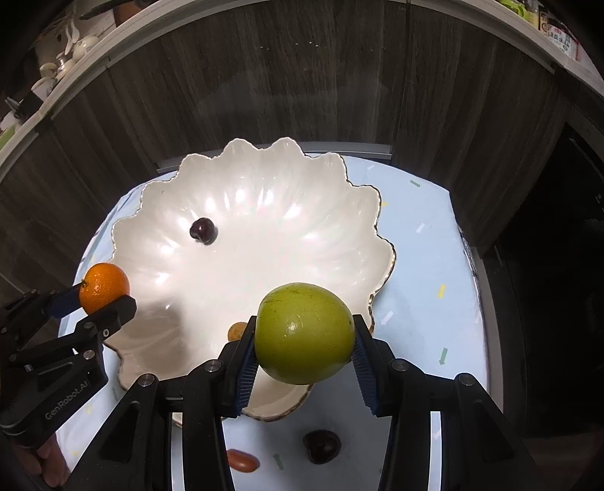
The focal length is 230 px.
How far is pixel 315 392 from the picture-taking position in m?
0.170

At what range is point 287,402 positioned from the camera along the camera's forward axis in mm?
117

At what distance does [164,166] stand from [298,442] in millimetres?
641

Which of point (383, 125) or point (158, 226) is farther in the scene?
point (383, 125)

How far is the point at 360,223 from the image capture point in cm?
19.8

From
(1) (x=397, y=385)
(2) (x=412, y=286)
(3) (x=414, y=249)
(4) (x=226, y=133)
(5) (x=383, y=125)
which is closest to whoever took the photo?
(1) (x=397, y=385)

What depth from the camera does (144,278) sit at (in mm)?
217

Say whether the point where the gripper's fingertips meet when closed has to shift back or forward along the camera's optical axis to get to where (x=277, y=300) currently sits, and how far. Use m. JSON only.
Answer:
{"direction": "back", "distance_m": 0.035}

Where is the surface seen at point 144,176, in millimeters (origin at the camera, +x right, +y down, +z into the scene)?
(-461, -241, 521)

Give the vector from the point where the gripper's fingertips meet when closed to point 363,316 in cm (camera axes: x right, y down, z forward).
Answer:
(3.7, 0.0, 1.6)

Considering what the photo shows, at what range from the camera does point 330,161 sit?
0.222m

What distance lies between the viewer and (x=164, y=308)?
212 mm

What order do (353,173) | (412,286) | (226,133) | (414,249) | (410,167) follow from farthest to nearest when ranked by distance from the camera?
1. (410,167)
2. (226,133)
3. (353,173)
4. (414,249)
5. (412,286)

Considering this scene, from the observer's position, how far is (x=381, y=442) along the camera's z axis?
13.9cm

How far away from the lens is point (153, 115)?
365 millimetres

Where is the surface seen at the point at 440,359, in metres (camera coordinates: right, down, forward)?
(0.119, 0.087, 0.167)

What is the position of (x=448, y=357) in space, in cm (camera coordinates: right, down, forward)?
(12.8, 8.6, 16.6)

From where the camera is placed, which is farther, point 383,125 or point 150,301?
point 383,125

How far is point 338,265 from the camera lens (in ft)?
0.690

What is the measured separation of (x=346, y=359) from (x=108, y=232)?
41.0 centimetres

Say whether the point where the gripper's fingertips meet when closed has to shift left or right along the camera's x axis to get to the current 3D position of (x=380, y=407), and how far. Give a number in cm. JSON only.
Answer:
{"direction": "right", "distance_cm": 2.2}

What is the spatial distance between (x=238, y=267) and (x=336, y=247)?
10.2 cm

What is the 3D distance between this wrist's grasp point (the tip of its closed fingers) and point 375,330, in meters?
0.090

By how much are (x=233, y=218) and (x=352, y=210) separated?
0.142 metres

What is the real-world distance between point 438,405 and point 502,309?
2.345 ft

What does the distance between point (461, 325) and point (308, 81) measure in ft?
1.407

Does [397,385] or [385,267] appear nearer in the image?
[397,385]
